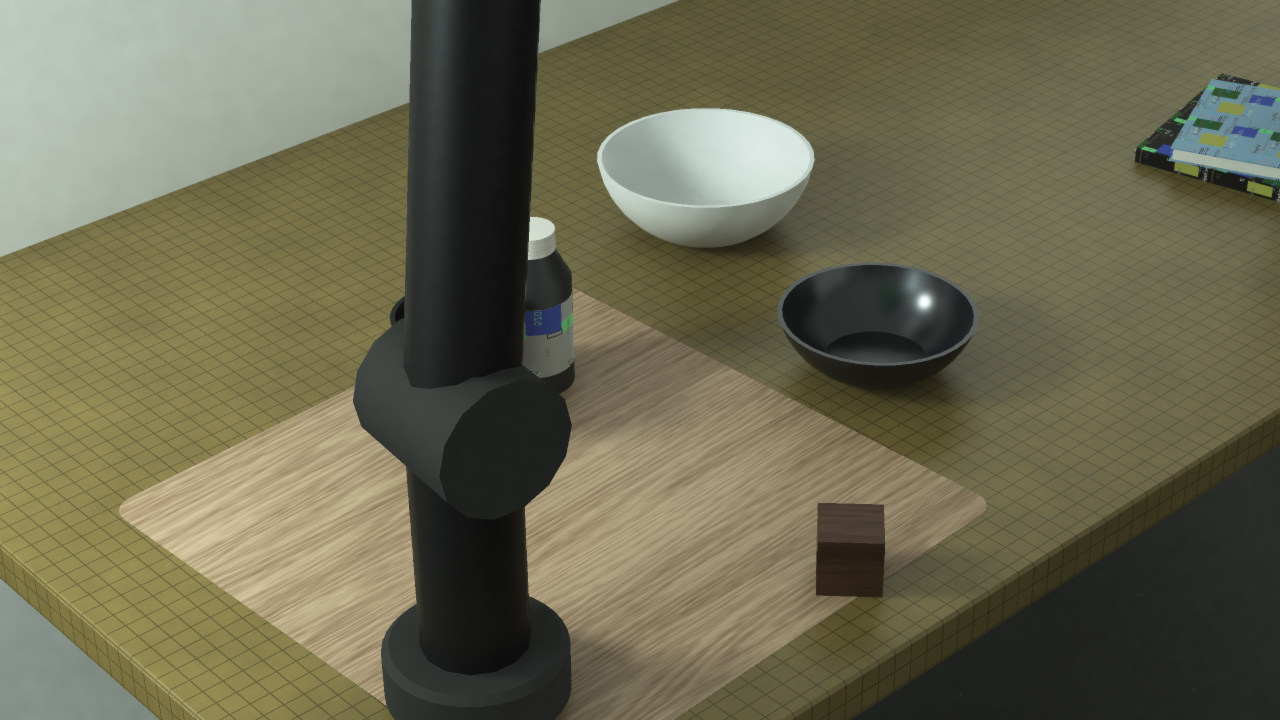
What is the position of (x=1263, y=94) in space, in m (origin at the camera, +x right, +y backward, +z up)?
(0.463, -1.794, 0.197)

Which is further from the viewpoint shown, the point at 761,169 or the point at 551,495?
the point at 761,169

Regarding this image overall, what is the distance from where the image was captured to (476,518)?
45.78 inches

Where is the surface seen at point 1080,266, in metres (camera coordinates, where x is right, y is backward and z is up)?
(0.296, -1.624, 0.063)

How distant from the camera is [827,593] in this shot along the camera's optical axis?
132.0 cm

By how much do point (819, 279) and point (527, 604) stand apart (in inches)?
15.99

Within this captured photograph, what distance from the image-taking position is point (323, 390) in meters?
1.50

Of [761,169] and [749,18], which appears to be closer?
[761,169]

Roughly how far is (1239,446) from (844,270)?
27.2cm

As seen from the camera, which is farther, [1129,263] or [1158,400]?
[1129,263]

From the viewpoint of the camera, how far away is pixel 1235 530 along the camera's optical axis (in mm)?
2476

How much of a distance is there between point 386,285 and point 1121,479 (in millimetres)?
508

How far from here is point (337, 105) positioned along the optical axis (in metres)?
1.80

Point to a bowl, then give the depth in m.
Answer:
(877, 323), 1.550 m

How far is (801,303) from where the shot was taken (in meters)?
1.53

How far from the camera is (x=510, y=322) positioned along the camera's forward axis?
3.672 feet

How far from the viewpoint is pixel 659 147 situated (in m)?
1.71

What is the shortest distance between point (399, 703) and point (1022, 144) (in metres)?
0.76
